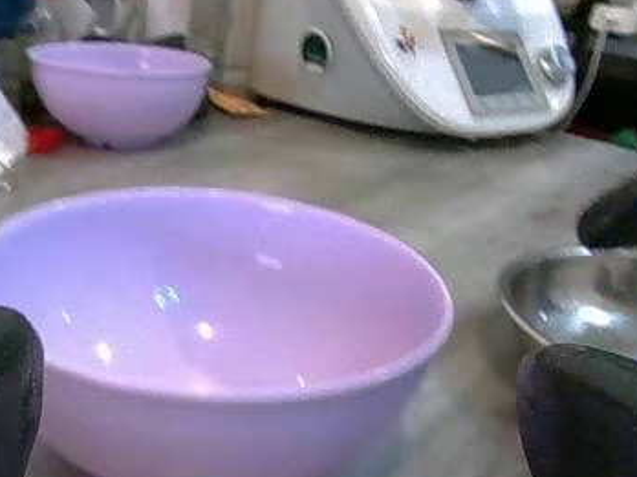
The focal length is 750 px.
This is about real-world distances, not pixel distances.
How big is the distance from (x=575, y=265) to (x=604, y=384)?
27.9 centimetres

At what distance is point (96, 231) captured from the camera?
0.869 ft

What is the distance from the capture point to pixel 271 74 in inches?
29.70

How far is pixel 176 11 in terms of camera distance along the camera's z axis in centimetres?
70.8

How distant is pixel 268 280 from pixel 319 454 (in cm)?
10.3

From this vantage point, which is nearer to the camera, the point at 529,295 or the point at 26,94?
the point at 529,295

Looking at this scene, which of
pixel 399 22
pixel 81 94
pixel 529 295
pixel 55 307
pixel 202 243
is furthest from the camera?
pixel 399 22

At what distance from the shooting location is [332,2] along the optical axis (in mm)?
670

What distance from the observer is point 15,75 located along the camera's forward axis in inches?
22.49

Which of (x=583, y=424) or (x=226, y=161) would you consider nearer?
(x=583, y=424)

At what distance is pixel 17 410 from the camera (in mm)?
84

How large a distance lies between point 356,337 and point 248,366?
0.135ft

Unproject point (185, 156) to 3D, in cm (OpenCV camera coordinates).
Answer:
(-10.3, -6.4, 57.2)

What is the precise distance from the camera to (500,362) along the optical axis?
0.321m

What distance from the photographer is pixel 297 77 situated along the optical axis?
729mm

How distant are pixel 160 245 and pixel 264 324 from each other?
0.050 m

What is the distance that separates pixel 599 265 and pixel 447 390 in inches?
4.24

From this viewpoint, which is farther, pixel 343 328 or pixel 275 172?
pixel 275 172

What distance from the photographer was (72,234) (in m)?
0.258

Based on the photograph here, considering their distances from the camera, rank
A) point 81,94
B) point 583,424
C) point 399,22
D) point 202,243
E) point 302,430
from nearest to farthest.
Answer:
point 583,424
point 302,430
point 202,243
point 81,94
point 399,22

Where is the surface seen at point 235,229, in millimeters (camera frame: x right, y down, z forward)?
(-32, -4, 284)

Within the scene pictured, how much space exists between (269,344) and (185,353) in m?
0.031

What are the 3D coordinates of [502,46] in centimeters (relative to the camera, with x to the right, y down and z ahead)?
(17.2, -18.1, 74.5)
